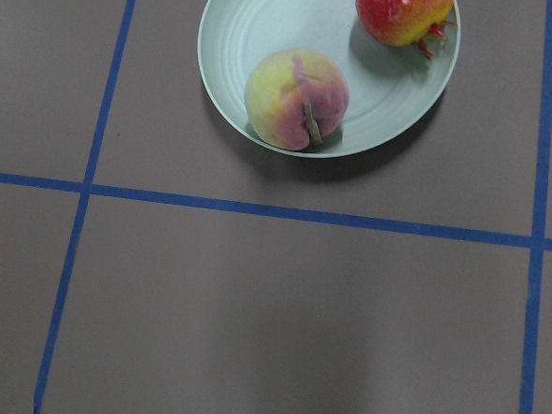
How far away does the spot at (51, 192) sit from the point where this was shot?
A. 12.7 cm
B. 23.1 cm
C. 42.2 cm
C

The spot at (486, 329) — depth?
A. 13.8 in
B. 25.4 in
A

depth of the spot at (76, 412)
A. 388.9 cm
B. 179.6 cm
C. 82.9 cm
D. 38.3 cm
D

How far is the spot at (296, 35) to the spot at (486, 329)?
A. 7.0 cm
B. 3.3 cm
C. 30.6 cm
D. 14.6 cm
C

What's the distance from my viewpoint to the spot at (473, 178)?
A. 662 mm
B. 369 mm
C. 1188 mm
B

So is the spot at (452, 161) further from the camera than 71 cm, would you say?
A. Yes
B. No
B

